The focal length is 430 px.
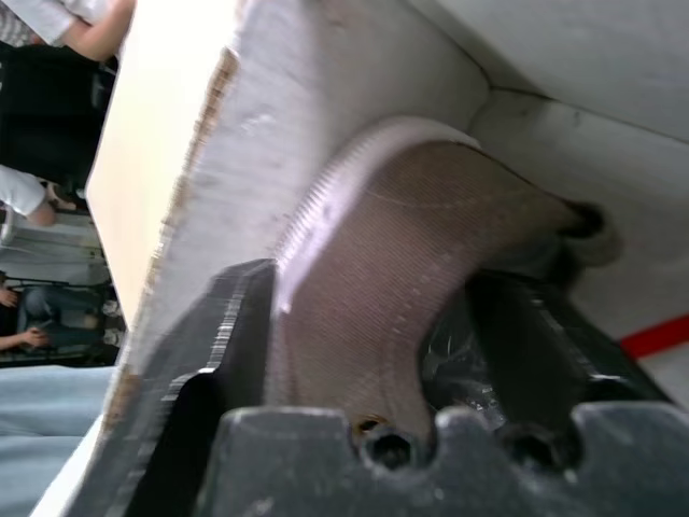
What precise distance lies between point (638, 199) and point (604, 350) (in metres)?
0.054

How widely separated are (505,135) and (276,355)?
0.094 metres

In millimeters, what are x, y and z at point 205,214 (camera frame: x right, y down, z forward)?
(-32, -10, 101)

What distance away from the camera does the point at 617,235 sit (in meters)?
0.085

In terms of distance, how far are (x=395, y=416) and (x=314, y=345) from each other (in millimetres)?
25

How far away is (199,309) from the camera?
8.2 cm

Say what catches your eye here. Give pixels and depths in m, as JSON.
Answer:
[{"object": "shoes", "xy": [420, 291], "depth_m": 0.086}]

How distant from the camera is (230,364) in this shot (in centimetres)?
6.5

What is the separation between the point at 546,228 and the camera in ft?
0.261

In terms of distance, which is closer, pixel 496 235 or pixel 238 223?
pixel 496 235

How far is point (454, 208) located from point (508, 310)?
25 mm

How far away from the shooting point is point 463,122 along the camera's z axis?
133mm

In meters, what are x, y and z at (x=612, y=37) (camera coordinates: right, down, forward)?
(0.045, -0.036, 0.069)

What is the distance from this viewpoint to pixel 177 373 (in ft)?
0.204

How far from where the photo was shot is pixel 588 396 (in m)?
0.063

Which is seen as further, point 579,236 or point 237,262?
point 237,262

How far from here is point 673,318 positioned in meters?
0.095
